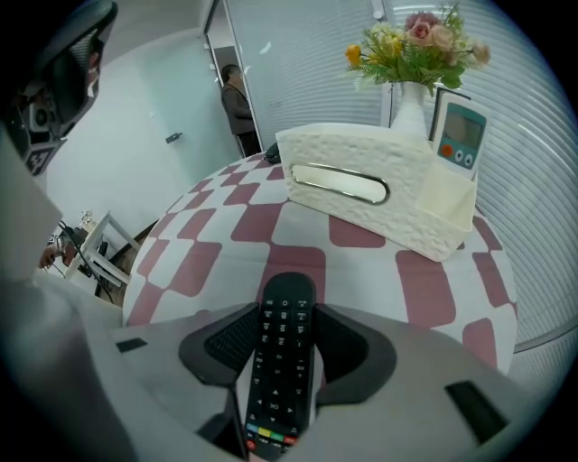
The camera is separated from the remote control at (x=285, y=311) by 3.7 in.
Between the surface at (x=303, y=189) and the surface at (x=202, y=125), the one lying at greater depth is the surface at (x=202, y=125).
Between the surface at (x=180, y=174) and the surface at (x=358, y=133), the one that lies farther from the camera is the surface at (x=180, y=174).
The camera is separated from the surface at (x=285, y=149) by 6.3 in.
Of the surface at (x=375, y=277) and the surface at (x=354, y=116), the one farther from the camera is the surface at (x=354, y=116).
The real-world distance between the surface at (x=358, y=133) and the remote control at (x=285, y=311) is approximately 6.4 in.
A string stretched from the surface at (x=285, y=149) to the surface at (x=303, y=189) would measure 2.4 in.
